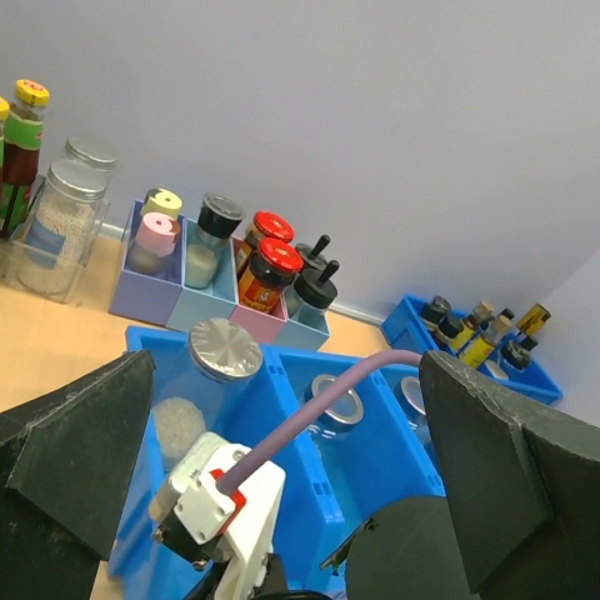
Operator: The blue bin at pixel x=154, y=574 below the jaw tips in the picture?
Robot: Yes.
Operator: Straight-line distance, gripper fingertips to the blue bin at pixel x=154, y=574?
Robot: 10.0 inches.
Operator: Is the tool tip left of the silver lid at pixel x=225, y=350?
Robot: No.
